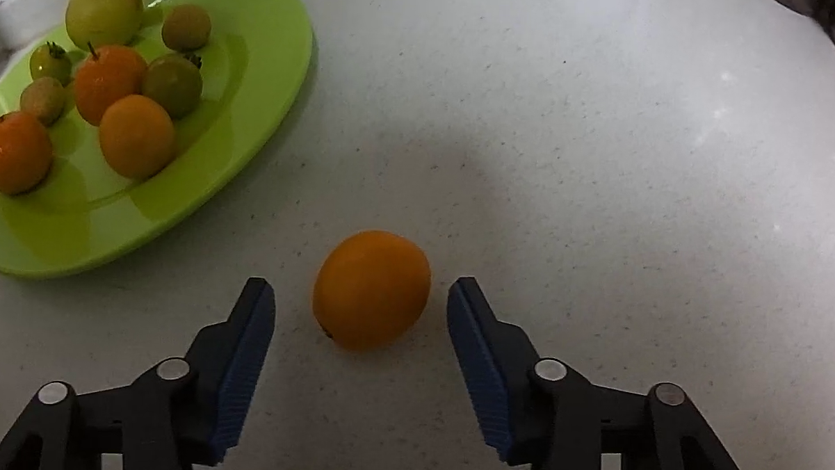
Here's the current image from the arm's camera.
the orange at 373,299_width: 1.4in.
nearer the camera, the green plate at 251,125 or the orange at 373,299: The orange.
